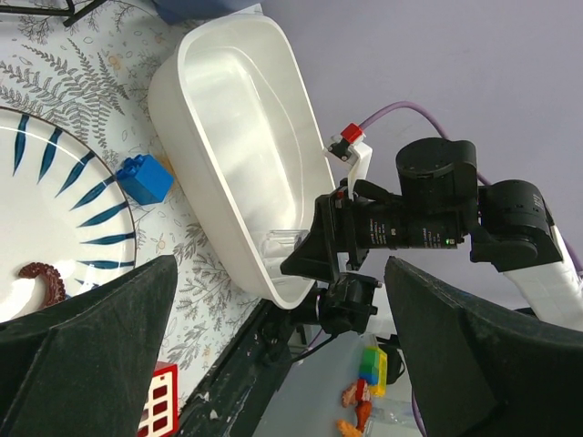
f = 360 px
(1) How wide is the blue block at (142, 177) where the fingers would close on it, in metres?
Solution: about 0.052 m
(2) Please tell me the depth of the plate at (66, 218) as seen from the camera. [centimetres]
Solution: about 29.8 cm
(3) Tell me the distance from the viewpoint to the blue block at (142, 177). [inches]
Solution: about 13.4 in
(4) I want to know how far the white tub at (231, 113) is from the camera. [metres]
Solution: about 0.521 m
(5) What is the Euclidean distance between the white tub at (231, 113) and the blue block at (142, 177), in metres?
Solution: about 0.223 m
